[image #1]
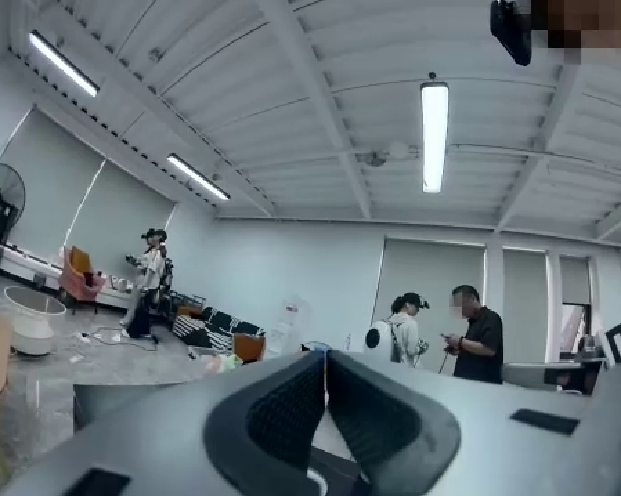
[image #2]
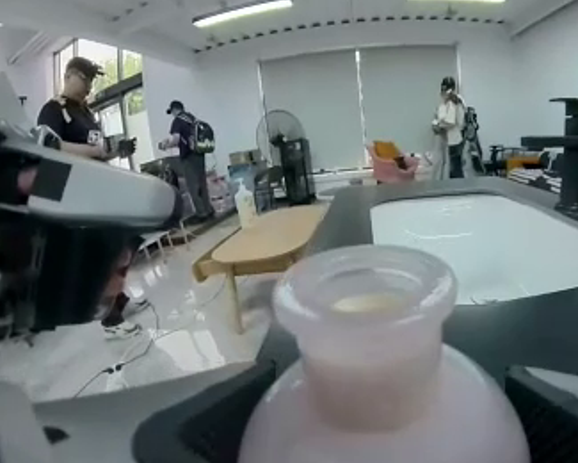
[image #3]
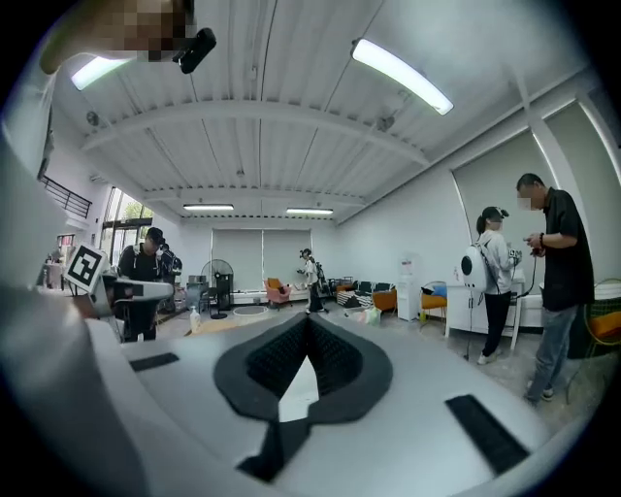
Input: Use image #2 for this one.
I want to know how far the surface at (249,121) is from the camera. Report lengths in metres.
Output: 4.81
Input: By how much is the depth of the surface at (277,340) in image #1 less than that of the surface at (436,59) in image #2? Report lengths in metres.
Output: 0.69
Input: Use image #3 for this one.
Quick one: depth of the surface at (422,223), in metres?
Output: 2.37
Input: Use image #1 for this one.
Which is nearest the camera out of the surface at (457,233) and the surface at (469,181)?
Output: surface at (469,181)
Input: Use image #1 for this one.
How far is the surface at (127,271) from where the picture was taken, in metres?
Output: 3.34
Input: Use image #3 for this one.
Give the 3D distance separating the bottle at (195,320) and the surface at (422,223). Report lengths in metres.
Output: 3.80
